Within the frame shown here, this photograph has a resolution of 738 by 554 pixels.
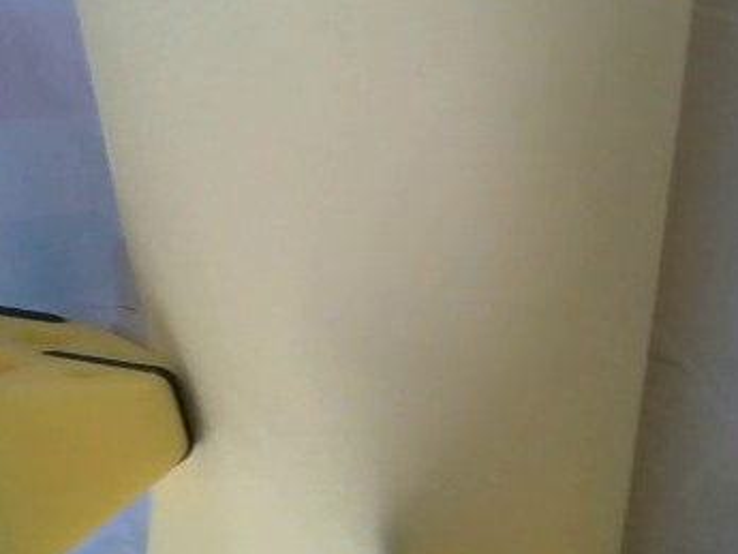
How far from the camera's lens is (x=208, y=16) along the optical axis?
0.110 meters

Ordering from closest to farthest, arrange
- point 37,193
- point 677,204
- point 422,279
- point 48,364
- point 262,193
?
point 677,204, point 422,279, point 262,193, point 48,364, point 37,193

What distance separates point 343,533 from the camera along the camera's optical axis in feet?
0.355

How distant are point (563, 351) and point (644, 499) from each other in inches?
0.58

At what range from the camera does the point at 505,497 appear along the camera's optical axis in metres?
0.084

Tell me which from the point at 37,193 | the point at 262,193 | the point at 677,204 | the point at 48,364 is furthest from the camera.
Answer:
the point at 37,193

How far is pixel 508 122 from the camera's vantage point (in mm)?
74

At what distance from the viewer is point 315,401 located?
10.6 cm

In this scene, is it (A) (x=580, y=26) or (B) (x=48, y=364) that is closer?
(A) (x=580, y=26)

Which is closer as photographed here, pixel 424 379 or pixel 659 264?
pixel 659 264

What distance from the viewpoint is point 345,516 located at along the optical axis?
10.7cm

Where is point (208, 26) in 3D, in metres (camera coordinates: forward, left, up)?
(0.110, 0.021, 0.033)

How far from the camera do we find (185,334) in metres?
0.134

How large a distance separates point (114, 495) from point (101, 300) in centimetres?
4.7

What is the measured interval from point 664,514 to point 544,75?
39 mm

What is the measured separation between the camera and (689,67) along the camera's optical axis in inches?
2.46

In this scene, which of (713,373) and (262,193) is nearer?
(713,373)

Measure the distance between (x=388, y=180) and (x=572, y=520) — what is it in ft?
0.125

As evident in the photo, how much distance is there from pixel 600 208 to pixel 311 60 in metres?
0.040

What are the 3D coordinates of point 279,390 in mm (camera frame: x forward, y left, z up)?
(113, 12, -15)

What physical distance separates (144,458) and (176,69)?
2.35 inches

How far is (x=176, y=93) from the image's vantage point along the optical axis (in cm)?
12.1

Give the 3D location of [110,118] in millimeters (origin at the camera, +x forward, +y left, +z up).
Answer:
(141, 43, 27)
